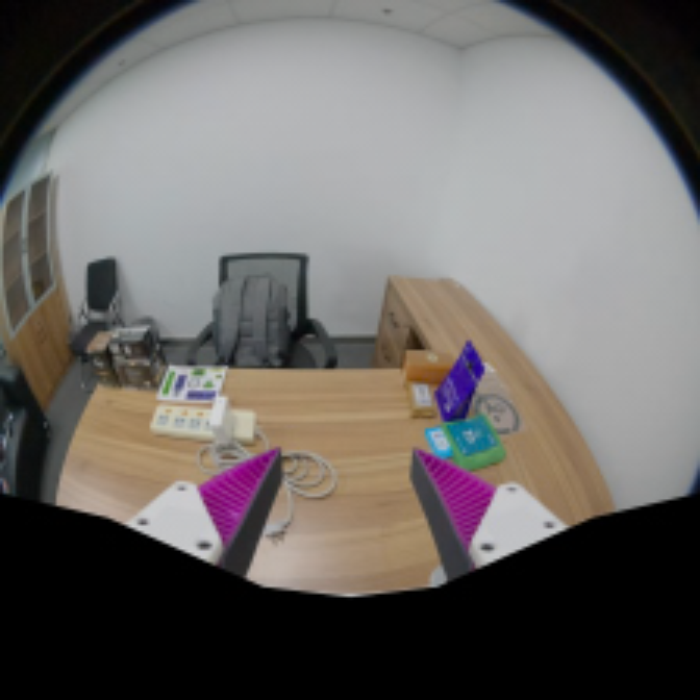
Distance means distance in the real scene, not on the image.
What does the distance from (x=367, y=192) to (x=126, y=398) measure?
5.217 feet

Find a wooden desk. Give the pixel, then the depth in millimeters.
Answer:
[345,439], 597 millimeters

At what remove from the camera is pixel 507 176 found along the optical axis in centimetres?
95.4

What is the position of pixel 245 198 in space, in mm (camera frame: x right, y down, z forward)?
(-613, -878, 1335)

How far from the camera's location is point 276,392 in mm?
686

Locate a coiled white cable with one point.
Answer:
(298,479)

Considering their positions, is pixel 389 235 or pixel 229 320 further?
pixel 389 235

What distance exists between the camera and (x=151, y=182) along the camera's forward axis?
3.491ft

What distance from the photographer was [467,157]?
48.08 inches

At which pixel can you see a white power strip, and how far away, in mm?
[189, 420], 528 mm

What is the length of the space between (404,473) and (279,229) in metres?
1.487

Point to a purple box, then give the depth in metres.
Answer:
[464, 382], 0.623 metres

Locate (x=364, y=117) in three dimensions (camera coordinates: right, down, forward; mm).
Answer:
(79, -1338, 1139)

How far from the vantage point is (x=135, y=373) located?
556 mm

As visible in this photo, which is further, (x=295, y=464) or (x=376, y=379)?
(x=376, y=379)

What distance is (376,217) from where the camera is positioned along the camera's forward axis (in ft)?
5.159

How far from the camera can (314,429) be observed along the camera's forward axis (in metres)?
0.609

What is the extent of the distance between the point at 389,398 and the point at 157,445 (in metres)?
0.603

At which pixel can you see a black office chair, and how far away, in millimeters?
[298, 276], 1179 millimeters

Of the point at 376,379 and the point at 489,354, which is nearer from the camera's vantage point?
the point at 376,379

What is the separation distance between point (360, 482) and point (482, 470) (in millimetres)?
298

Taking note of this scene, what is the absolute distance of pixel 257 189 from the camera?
1.318 metres
